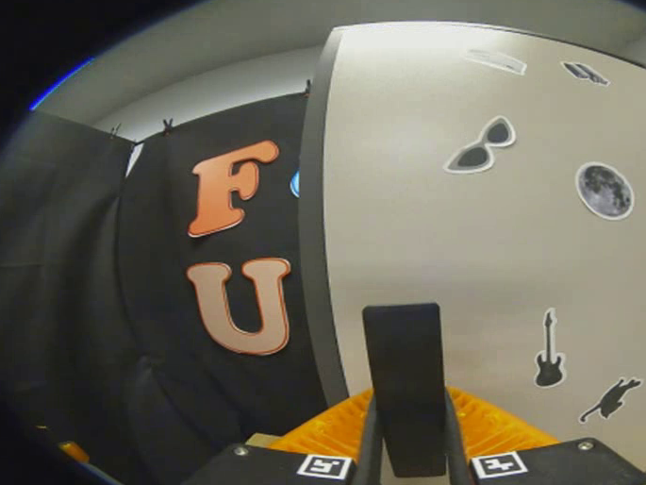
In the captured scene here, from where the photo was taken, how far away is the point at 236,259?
0.768 m

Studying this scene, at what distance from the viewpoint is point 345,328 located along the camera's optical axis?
161 millimetres

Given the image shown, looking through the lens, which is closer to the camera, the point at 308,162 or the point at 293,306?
the point at 308,162

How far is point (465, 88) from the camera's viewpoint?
0.163 m

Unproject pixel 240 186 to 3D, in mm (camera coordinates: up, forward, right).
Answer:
(174, 794, -231)

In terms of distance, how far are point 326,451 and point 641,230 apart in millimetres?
231

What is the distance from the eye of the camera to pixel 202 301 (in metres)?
0.783

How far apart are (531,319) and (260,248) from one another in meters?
0.682

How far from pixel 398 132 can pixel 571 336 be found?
17.7 centimetres

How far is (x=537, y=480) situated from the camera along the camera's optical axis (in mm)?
41

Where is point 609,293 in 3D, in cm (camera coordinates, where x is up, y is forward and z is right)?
(-3.1, 11.6, 16.9)

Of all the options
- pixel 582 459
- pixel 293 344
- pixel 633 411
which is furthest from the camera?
pixel 293 344

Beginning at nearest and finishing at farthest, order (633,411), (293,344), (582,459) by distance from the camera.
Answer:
(582,459)
(633,411)
(293,344)

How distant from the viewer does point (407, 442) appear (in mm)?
111

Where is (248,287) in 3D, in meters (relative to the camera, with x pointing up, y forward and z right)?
(-0.124, 0.754, -0.196)

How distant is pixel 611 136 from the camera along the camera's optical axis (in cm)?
12.6

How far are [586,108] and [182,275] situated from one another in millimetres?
929

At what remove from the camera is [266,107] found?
845mm

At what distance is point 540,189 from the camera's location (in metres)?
0.140

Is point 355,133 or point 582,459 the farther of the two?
point 355,133

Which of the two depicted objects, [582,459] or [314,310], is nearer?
[582,459]

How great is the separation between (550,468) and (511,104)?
8.76 inches

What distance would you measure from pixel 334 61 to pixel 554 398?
1.030ft
